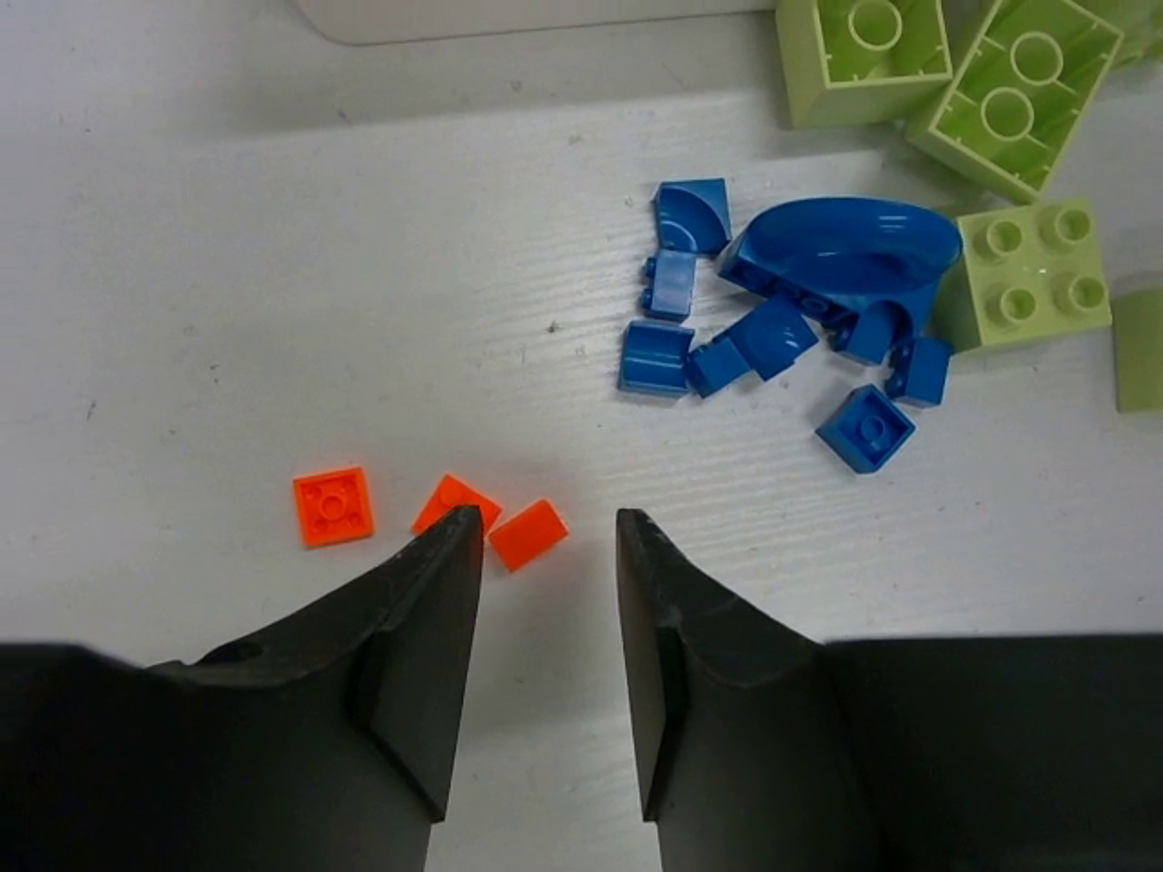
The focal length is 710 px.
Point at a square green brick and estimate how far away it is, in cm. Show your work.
Pixel: (1129, 364)
Endpoints: (1137, 293), (1137, 411)
Apparent span = 411 - 293 = 118 px
True span ≈ 3.1 cm
Depth = focal length · true span / apparent span = 710 · 3.1 / 118 = 18.7 cm
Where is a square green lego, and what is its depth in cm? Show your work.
Pixel: (1031, 71)
Endpoints: (965, 55), (1077, 123)
Apparent span = √((1077 - 965)² + (123 - 55)²) = 131 px
True span ≈ 3.1 cm
Depth = focal length · true span / apparent span = 710 · 3.1 / 131 = 16.8 cm
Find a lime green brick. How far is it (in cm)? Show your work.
Pixel: (865, 62)
Endpoints: (784, 63), (949, 63)
Apparent span = 949 - 784 = 165 px
True span ≈ 3.8 cm
Depth = focal length · true span / apparent span = 710 · 3.8 / 165 = 16.4 cm
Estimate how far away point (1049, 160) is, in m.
0.165
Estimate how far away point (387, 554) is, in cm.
16.8
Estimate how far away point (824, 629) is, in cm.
17.6
